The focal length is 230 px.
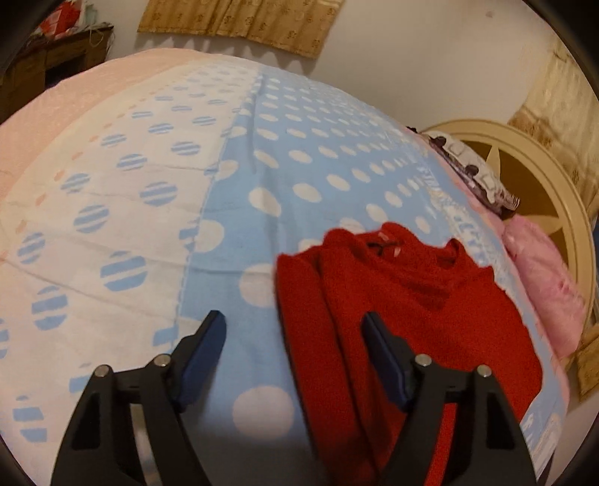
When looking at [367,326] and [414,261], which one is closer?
[367,326]

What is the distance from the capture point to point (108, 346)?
0.263 ft

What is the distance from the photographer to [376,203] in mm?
262

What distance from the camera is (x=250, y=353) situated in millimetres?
110

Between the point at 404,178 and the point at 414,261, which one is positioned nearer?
the point at 414,261

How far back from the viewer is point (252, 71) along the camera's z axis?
484 mm

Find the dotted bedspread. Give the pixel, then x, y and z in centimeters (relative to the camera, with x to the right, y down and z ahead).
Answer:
[232,179], at (-5.2, -6.4, 18.3)

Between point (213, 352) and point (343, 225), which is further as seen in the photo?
point (343, 225)

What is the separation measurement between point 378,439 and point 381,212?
234 mm

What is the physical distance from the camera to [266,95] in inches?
15.16

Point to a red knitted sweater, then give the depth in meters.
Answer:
(404, 318), 0.143 meters

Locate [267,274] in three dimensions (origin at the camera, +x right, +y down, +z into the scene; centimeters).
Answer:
(-1.6, 1.2, 14.2)

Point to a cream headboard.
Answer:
(531, 179)

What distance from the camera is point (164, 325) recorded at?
0.101m

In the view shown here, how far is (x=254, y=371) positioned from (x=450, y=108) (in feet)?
6.605

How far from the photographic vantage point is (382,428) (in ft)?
0.252

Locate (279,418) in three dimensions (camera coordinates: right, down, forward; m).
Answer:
(-0.007, 0.082, 0.093)

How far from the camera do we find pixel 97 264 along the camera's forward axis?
0.100 metres

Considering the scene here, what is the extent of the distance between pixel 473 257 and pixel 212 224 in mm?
418

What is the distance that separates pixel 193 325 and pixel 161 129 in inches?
8.62
